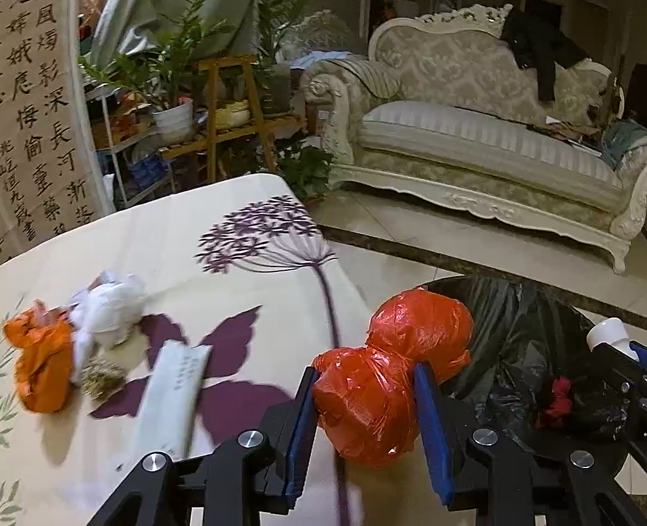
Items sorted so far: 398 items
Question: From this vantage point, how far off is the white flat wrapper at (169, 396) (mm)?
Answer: ~155 mm

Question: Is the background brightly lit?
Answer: No, the background is rather dim, especially towards the top of the photo.

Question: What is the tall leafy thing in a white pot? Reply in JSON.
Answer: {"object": "potted plant"}

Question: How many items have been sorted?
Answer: So far, 398 items have been sorted.

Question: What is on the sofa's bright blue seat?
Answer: The sofa's seat isn't bright blue; it is a pale, striped cream-grey.

